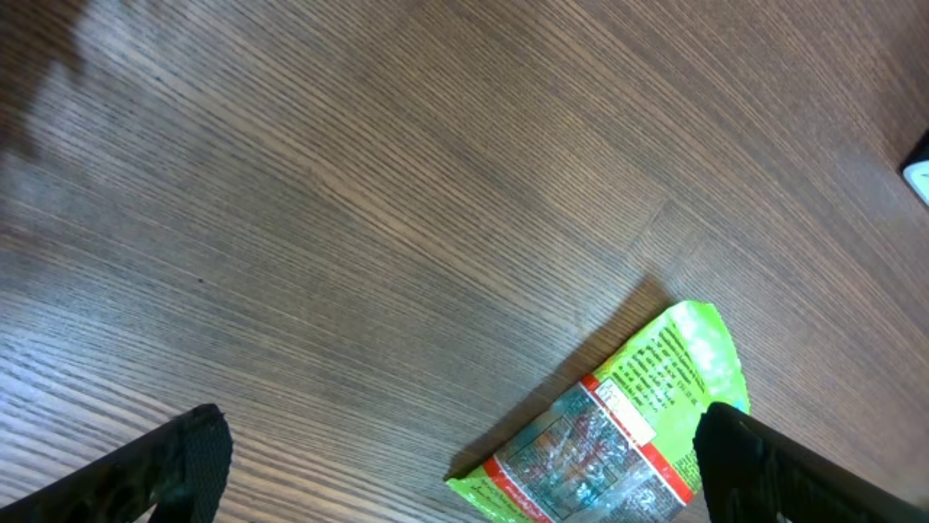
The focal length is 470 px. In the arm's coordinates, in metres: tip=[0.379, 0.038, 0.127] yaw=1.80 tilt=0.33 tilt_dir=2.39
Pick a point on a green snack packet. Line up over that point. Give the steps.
Green snack packet: at (598, 464)
Where the gripper would land: (384, 255)
Error right in the image ≈ 0.117 m
Error up in the image ≈ -0.128 m
Image right, in the arm's axes = (cos(yaw), sin(yaw)) = (cos(1.80), sin(1.80)) = (-0.227, 0.974)
Image up, in the arm's axes = (-sin(yaw), cos(yaw)) = (-0.974, -0.227)
Move = error right × image right + error up × image up = 0.117 × (-0.227, 0.974) + (-0.128) × (-0.974, -0.227) = (0.098, 0.143) m
Goal = tip + move = (0.379, 0.038) + (0.098, 0.143) = (0.477, 0.181) m
Distance to move = √(0.098² + 0.143²) = 0.173 m
Lined up already (within 0.02 m)? 0.173 ≥ 0.02, so no
